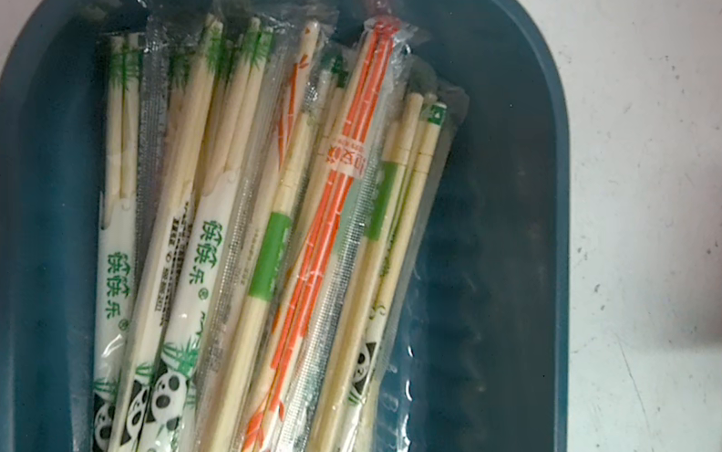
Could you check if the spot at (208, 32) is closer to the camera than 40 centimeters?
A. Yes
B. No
A.
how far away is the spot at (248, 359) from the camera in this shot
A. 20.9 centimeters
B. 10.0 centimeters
A.
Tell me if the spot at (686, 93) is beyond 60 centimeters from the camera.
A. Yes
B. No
B.
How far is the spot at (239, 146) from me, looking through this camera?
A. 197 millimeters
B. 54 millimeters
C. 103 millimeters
A.
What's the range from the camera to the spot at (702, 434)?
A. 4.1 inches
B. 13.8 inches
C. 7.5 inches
B.
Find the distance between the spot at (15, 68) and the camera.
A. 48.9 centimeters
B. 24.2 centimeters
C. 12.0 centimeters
C.
